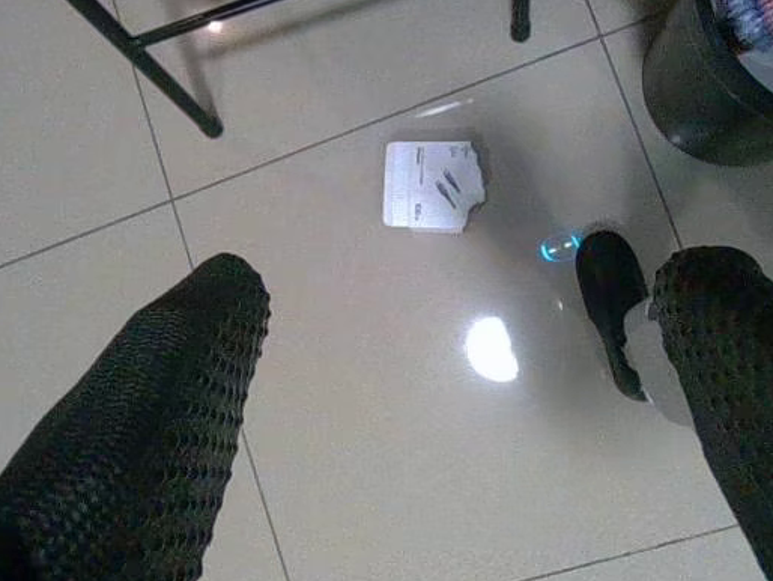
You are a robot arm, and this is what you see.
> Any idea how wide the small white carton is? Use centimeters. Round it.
11
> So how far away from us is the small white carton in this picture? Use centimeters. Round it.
68
